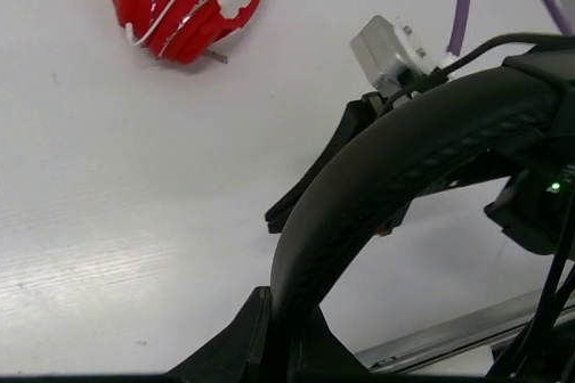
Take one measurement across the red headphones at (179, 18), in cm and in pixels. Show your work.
True size: about 14.3 cm
Edges: (118, 18), (250, 18)
Apparent size = 250 - 118 = 132 px
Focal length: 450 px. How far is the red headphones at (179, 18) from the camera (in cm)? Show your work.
Distance from the camera = focal length * true size / apparent size = 450 * 14.3 / 132 = 48.8 cm
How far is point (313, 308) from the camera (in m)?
0.102
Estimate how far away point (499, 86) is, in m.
0.087
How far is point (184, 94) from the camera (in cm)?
51.2
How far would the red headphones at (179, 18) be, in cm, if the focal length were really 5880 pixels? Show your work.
Distance from the camera = focal length * true size / apparent size = 5880 * 14.3 / 132 = 637.0 cm
